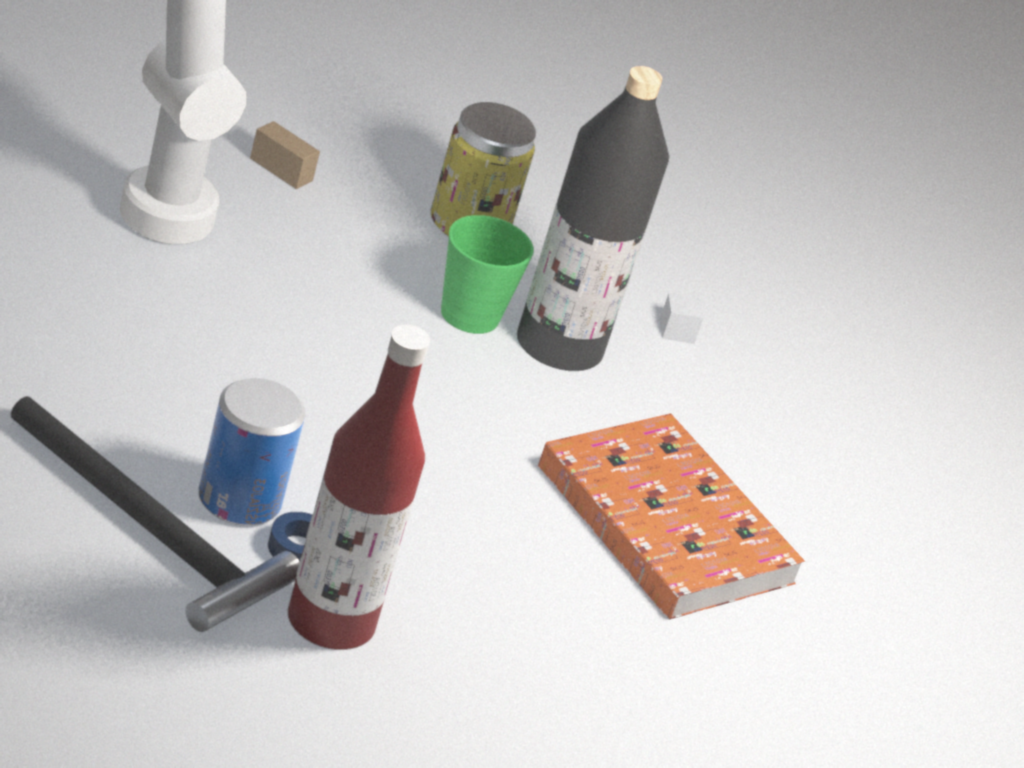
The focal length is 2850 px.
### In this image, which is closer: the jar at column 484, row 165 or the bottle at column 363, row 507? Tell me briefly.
Going with the bottle.

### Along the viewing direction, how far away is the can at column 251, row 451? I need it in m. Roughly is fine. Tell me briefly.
Approximately 2.4 m.

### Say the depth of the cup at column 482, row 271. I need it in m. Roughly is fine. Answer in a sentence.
The cup at column 482, row 271 sits about 2.7 m away.

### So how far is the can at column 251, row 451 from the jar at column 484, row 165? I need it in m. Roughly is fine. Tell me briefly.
~0.5 m

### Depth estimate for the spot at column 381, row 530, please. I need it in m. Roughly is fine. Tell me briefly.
Estimated at 2.3 m.

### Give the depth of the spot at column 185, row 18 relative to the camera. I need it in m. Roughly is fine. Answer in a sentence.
I'd say 2.6 m.

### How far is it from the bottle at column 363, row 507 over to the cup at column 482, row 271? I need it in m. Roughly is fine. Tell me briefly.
~0.5 m

